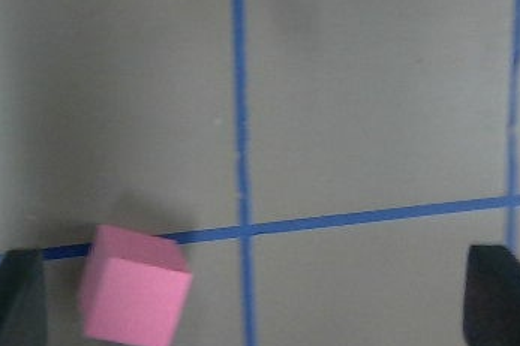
A gripper closing on the pink cube needs an opening of about 77 mm.
